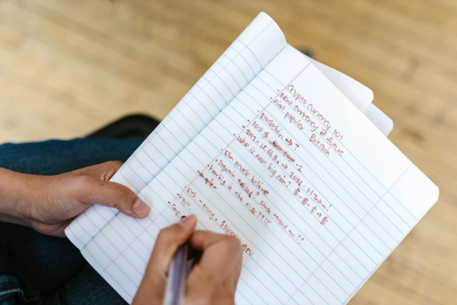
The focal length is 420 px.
- So how far away from us is the lined paper at x=277, y=192 in this picture? Use cm. A rough figure will do. Just the number.
= 35
- how wide the lined paper at x=277, y=192 is? Use cm. A rough figure will do. Just the number.
= 20
